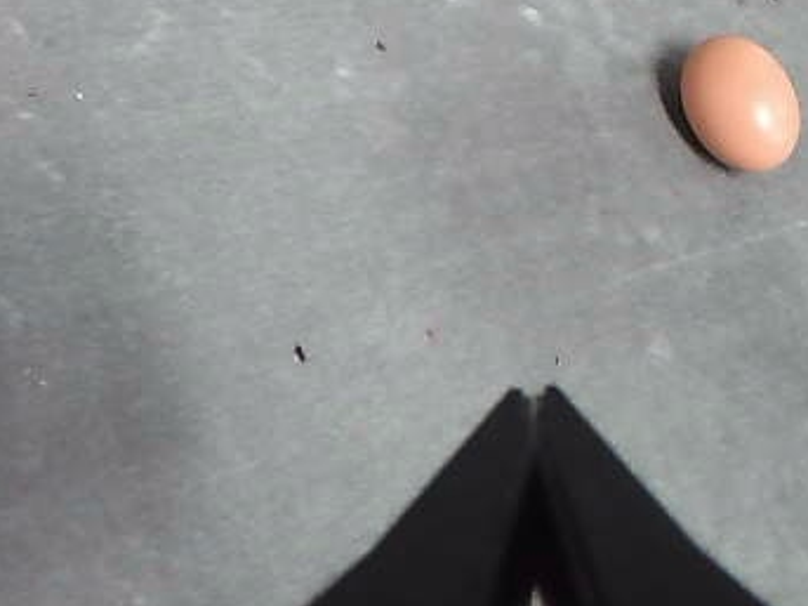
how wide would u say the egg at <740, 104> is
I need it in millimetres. 58 mm
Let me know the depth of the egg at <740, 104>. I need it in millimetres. 429 mm
